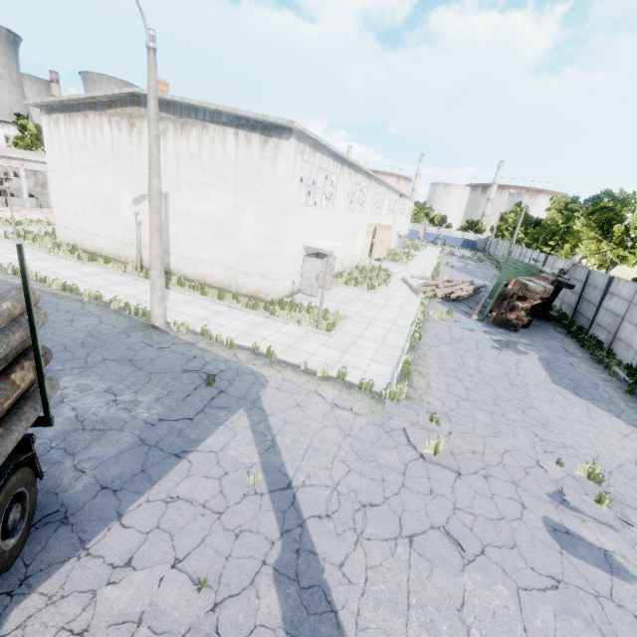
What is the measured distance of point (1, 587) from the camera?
4090 millimetres

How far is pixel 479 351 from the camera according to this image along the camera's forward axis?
14359mm

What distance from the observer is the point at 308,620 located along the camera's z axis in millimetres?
4238

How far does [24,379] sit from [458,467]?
26.4ft

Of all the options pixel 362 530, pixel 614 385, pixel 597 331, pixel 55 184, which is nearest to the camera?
pixel 362 530

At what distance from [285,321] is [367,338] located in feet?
12.1

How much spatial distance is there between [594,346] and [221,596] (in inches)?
802

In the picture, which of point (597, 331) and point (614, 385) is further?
point (597, 331)

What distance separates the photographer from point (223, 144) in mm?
14875

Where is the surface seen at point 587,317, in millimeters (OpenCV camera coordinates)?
(16946, -94, 20047)

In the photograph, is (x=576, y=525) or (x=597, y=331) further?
(x=597, y=331)

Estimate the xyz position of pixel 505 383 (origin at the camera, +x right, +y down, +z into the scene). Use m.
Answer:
(6.87, 2.40, 11.73)

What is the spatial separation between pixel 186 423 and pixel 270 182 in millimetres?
11231

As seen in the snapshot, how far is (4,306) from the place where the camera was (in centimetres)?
360

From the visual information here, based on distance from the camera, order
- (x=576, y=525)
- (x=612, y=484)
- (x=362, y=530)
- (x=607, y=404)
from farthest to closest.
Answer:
(x=607, y=404)
(x=612, y=484)
(x=576, y=525)
(x=362, y=530)

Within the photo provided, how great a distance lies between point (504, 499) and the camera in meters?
6.66

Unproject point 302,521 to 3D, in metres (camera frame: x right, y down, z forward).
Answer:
(-0.29, 3.52, 5.54)

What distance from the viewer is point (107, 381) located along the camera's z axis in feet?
27.5

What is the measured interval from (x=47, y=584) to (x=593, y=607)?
791 centimetres

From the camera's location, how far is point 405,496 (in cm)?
636

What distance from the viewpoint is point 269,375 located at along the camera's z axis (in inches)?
388

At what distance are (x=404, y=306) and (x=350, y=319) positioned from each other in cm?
550

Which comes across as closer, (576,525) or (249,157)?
(576,525)
